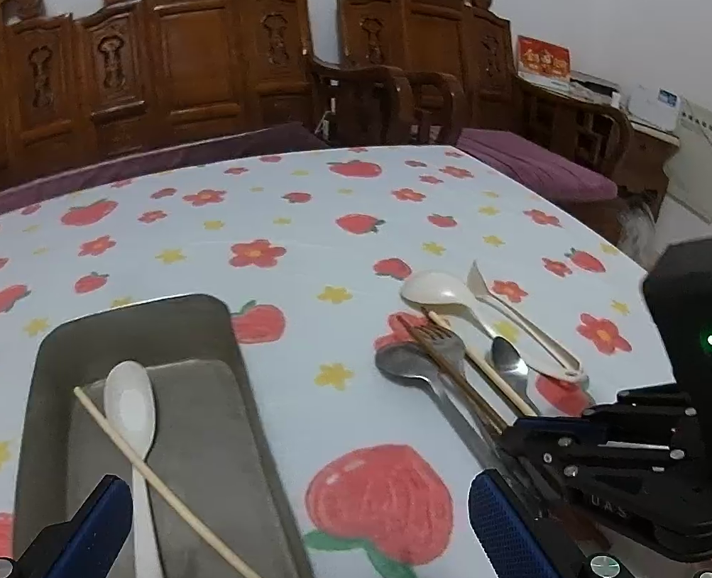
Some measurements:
### Which of the bench located at [208, 51] and the white spoon located at [135, 441] is at the front, depth-wise? Use a full sentence.
Between the white spoon located at [135, 441] and the bench located at [208, 51], the nearer to the camera turns out to be the white spoon.

### Is the camera closer to point [575, 547] than to the metal tray located at [246, 441]?
Yes.

### Report the depth value at the pale chopstick located at [185, 510]. Measure in mm. Use a full sentence.
Looking through the camera, the pale chopstick located at [185, 510] is about 186 mm away.

### Distance of point [46, 110] from camera < 2000 mm?
Yes.

